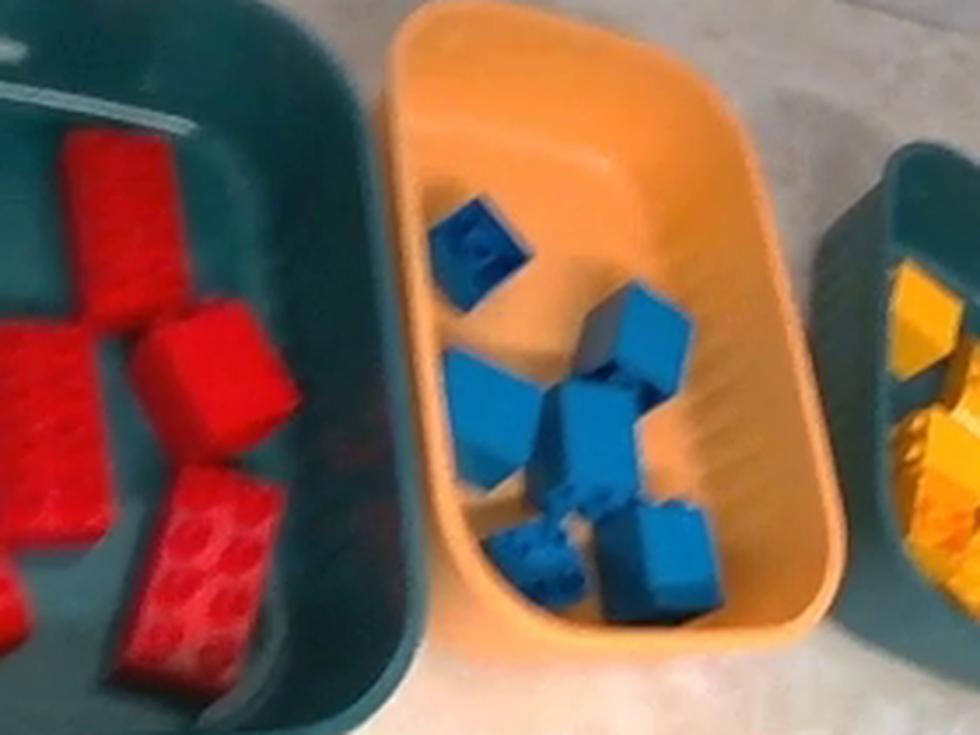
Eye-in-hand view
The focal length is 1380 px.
1.1 in wide hole, the blue lego at (638, 334) pass or not
True or false? Answer: false
Please report the distance between the lens and the orange tub at (600, 141). Use a full sentence. Answer: From the viewpoint of this photo, the orange tub at (600, 141) is 22.9 in away.
Please give distance of the yellow lego at (925, 306) from the blue lego at (638, 334). Use a full sentence. Answer: The blue lego at (638, 334) lies at a distance from the yellow lego at (925, 306) of about 6.9 in.
Guess how far the blue lego at (638, 334) is from the lens. Use a full sentence. Answer: The camera is separated from the blue lego at (638, 334) by 20.7 in.
